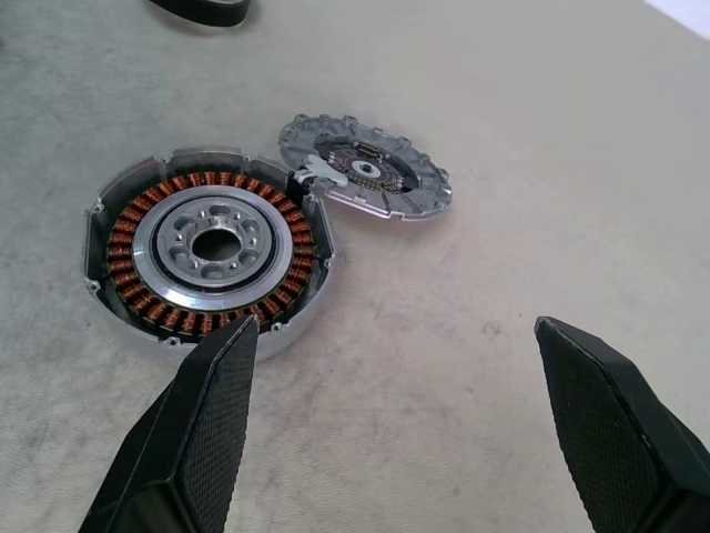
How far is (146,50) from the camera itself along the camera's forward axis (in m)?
0.269

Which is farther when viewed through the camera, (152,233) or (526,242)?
(526,242)

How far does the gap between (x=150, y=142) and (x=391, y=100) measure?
156 mm

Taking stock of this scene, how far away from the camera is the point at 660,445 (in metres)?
0.063

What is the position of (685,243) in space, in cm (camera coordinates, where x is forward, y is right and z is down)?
(27.2, 21.1, -1.4)

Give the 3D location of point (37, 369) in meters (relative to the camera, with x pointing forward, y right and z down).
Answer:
(0.149, -0.108, 0.036)

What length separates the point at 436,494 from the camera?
0.153 meters

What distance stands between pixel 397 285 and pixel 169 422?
0.146m

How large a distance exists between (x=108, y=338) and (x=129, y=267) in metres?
0.029

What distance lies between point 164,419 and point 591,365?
0.075 meters

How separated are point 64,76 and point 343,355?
0.218m

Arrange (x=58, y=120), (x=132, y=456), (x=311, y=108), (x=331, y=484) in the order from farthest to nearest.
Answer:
(x=311, y=108), (x=58, y=120), (x=331, y=484), (x=132, y=456)

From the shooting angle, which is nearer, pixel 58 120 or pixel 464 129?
pixel 58 120

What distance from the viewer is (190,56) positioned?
274 millimetres

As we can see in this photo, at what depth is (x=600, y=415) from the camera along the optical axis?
0.076 meters

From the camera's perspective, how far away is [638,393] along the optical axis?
72 millimetres

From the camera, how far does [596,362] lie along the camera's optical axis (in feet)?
0.262

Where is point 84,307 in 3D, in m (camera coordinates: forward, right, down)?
(0.166, -0.101, 0.016)

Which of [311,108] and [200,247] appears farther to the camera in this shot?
[311,108]

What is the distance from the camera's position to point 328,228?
0.176 metres

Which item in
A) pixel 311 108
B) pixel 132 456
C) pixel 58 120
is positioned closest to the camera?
pixel 132 456

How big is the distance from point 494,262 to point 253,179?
12.6 cm

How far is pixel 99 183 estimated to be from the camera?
20.1cm
